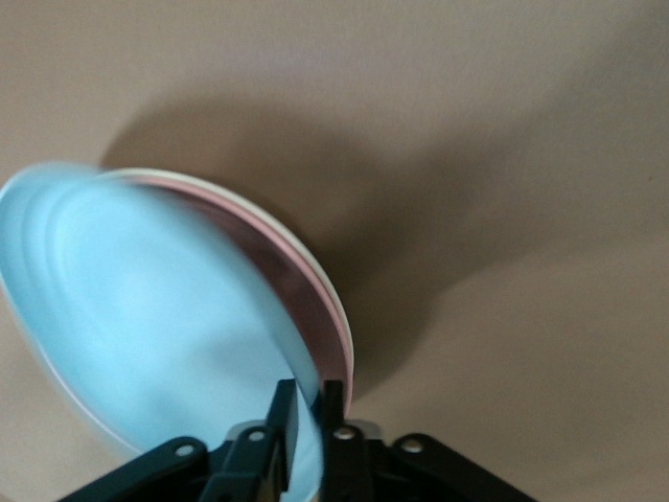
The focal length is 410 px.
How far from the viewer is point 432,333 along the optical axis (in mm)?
217

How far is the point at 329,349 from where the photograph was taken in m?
0.18

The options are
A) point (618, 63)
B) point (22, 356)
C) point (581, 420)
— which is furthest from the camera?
point (22, 356)

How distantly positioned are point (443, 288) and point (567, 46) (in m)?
0.11

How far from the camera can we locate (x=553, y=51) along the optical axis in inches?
6.00

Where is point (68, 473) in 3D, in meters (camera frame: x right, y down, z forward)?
(-0.242, 0.199, 0.361)

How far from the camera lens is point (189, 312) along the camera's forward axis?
0.17 metres

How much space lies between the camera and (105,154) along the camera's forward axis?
0.683 feet

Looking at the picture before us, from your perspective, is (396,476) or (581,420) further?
(581,420)

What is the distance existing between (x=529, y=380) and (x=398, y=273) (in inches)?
3.72

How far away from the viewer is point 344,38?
164 mm

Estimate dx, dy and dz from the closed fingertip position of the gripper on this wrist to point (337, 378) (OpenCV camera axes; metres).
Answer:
(0.011, -0.005, 0.014)

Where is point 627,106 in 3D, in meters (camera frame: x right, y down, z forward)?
(0.113, -0.057, 0.155)

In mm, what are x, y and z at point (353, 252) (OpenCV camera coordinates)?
(8, 0, 202)

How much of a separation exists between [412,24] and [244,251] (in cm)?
11.4

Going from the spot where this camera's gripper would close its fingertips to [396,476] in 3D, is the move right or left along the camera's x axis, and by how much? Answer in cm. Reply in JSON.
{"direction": "right", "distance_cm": 2.7}

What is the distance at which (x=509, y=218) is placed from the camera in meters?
0.18

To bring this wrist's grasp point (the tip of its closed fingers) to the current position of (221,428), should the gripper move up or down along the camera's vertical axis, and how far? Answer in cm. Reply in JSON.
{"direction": "down", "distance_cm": 2.1}

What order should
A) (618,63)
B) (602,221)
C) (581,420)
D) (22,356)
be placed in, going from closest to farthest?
1. (618,63)
2. (602,221)
3. (581,420)
4. (22,356)

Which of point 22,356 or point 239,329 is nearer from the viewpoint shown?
point 239,329

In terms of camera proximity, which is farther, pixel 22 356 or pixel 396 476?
pixel 22 356

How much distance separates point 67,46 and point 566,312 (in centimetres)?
27.0

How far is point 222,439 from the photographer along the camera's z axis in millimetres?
187

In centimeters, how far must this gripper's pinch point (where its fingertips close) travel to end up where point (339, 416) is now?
3.6

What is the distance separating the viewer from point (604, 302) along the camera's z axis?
190mm

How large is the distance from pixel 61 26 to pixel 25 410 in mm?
310

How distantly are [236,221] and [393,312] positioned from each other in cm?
9.6
